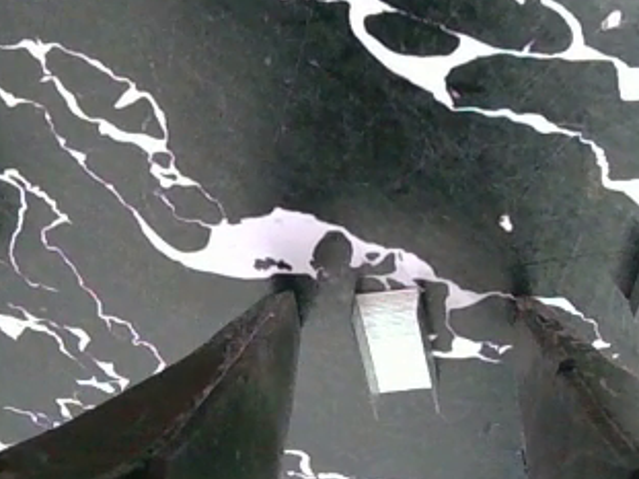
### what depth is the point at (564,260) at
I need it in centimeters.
14.1

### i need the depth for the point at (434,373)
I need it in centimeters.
15.7

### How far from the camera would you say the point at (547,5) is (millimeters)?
116

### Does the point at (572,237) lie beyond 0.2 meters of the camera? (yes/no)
No.

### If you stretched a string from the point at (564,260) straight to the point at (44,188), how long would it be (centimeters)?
9.3

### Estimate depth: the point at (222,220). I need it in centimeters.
14.6

